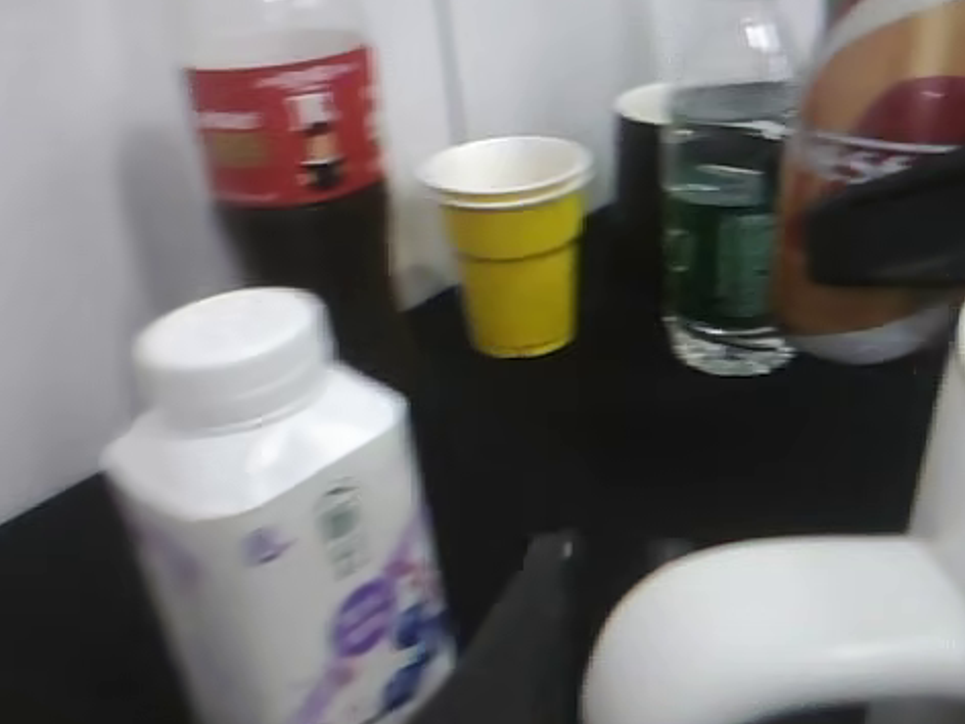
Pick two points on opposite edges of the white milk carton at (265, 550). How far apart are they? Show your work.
Physical span ≈ 7.0 cm
Edges: (151, 594), (423, 492)
Span in the image = √((423 − 151)² + (594 − 492)²) = 290 px
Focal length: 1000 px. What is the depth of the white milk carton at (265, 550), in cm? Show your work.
Distance = focal length × physical span ÷ span in the image = 1000 × 7.0 ÷ 290 = 24.1 cm
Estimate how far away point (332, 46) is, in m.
0.323
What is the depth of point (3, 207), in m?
0.349
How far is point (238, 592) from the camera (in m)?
0.227
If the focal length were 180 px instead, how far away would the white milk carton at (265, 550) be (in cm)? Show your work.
Distance = focal length × physical span ÷ span in the image = 180 × 7.0 ÷ 290 = 4.3 cm
